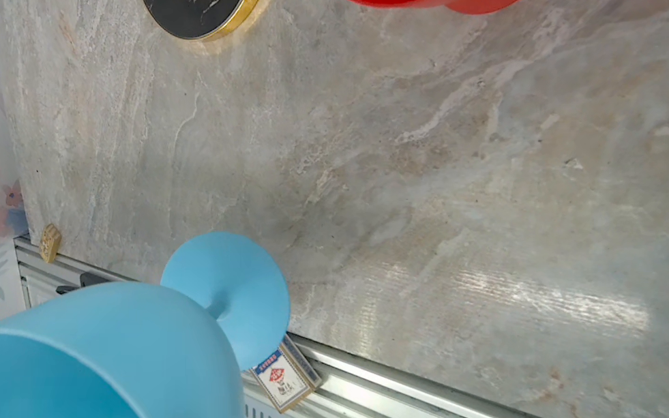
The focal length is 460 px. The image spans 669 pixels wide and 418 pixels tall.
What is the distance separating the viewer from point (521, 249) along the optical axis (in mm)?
382

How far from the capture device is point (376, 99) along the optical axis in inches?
15.61

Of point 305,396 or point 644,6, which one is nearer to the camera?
point 644,6

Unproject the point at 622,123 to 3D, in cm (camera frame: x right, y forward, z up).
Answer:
(16.2, 34.3, 4.6)

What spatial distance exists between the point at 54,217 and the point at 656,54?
68.4 centimetres

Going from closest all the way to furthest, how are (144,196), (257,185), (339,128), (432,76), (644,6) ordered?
(644,6)
(432,76)
(339,128)
(257,185)
(144,196)

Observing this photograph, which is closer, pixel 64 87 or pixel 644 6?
pixel 644 6

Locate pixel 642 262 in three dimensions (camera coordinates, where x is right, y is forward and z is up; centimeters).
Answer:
(18.1, 35.7, -3.4)

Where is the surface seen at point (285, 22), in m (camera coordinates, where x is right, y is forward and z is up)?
(-0.047, 0.411, 0.150)

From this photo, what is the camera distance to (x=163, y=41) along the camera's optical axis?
18.48 inches

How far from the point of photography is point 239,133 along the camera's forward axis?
0.457 meters

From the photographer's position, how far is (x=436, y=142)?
386 mm

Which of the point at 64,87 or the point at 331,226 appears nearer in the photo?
the point at 331,226

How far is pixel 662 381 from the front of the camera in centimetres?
36.7

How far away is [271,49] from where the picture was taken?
422 mm

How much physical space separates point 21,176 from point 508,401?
2.336 ft

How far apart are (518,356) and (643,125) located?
0.166 m

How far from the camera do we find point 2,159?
675 mm

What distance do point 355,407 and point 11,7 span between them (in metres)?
0.660

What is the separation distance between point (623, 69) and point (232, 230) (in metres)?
0.324

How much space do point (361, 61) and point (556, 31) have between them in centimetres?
12.3

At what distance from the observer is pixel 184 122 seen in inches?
18.99

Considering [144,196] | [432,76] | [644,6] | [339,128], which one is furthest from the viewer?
[144,196]
